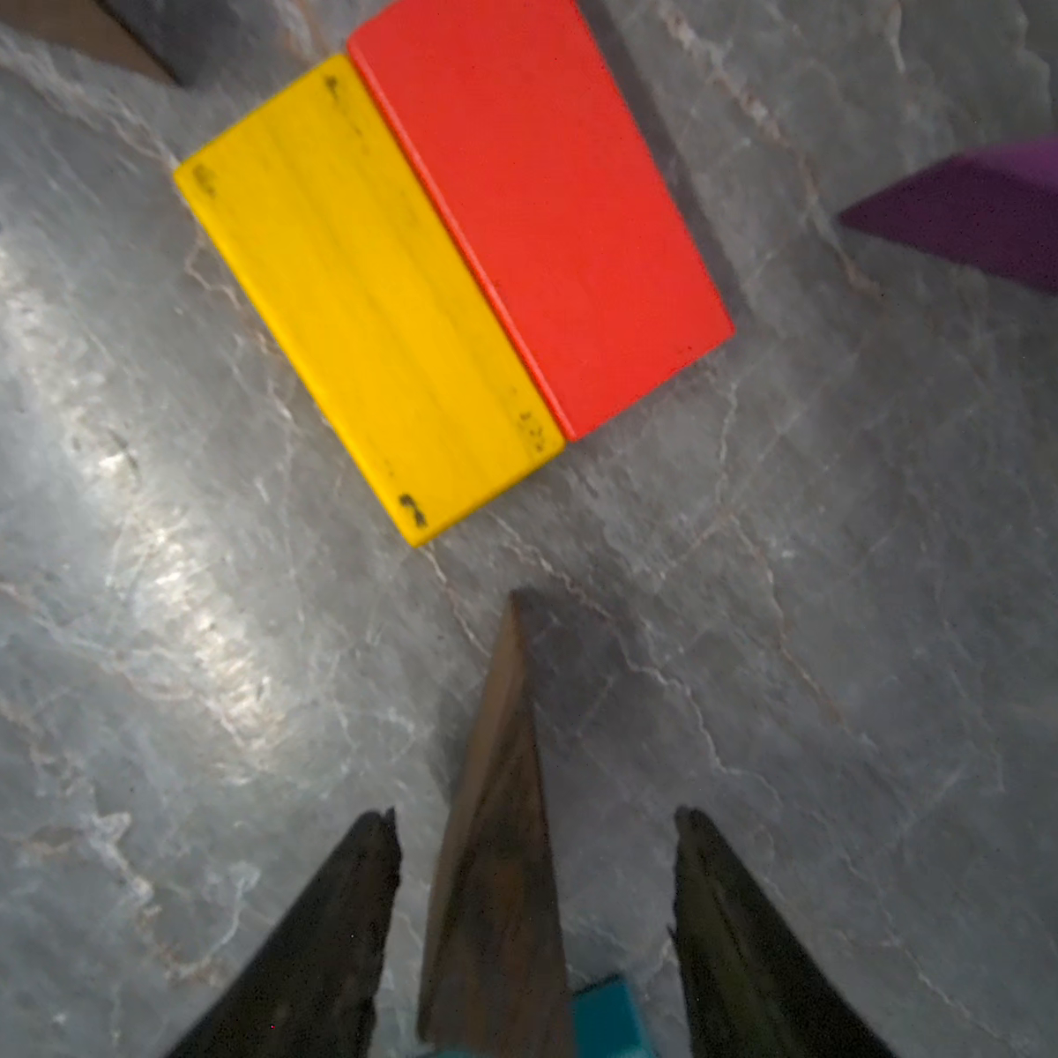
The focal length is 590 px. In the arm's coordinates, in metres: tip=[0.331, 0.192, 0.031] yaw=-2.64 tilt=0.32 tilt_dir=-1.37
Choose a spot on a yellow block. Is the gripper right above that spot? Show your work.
Yellow block: at (313, 207)
Going straight down, the gripper lands at: (515, 783)
Error right in the image ≈ -0.029 m
Error up in the image ≈ 0.092 m
Image right, in the arm's axes = (cos(yaw), sin(yaw)) = (cos(-2.64), sin(-2.64)) = (-0.877, -0.481)
Image up, in the arm's axes = (-sin(yaw), cos(yaw)) = (0.481, -0.877)
Move = error right × image right + error up × image up = -0.029 × (-0.877, -0.481) + 0.092 × (0.481, -0.877) = (0.070, -0.067) m
Target = tip + move = (0.331, 0.192) + (0.070, -0.067) = (0.401, 0.125) m
Length of the move = √(0.070² + (-0.067)²) = 0.097 m
Lined up (within 0.02 m)? 0.097 ≥ 0.02, so no
